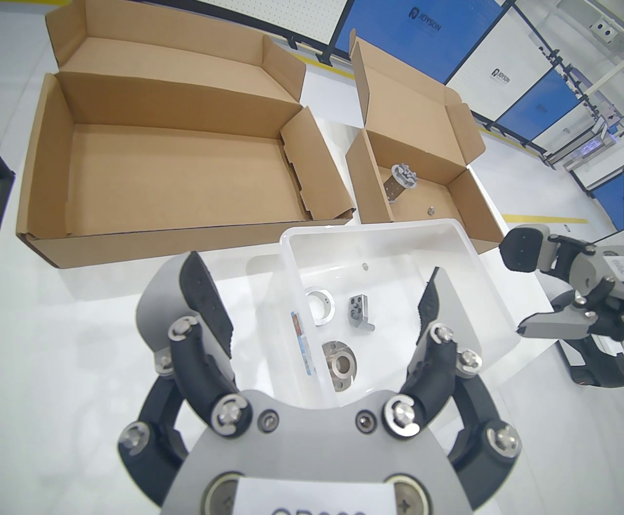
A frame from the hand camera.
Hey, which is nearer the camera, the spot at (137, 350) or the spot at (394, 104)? the spot at (137, 350)
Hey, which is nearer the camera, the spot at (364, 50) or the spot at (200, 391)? the spot at (200, 391)
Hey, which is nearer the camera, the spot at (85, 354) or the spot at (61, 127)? the spot at (85, 354)
